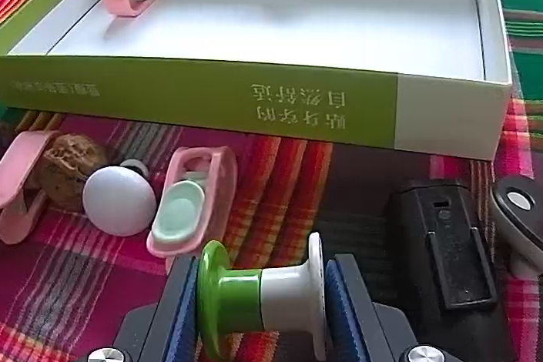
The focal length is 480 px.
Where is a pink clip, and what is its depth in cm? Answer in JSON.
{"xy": [3, 191], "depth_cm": 15.8}
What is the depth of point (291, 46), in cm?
22.2
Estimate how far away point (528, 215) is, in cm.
11.7
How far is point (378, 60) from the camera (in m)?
0.205
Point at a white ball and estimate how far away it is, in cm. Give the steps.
Location: (118, 202)
Opposite edges: (119, 166), (119, 236)
Apparent span = 236 - 166 = 70 px
Real span ≈ 2.4 cm
Depth = focal length · real span / apparent span = 480 · 2.4 / 70 = 16.5 cm
